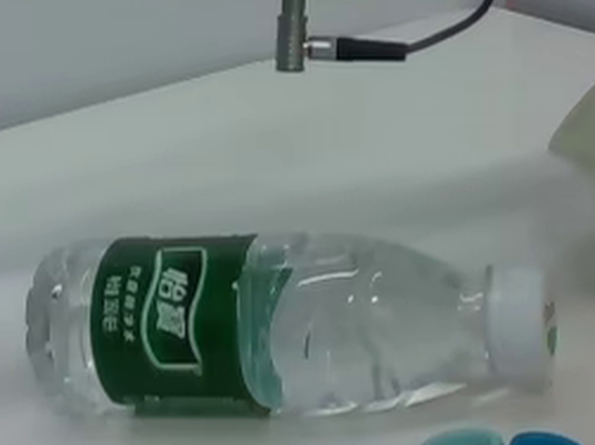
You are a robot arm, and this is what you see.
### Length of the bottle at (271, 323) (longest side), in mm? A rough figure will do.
184 millimeters

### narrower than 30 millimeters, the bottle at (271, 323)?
No

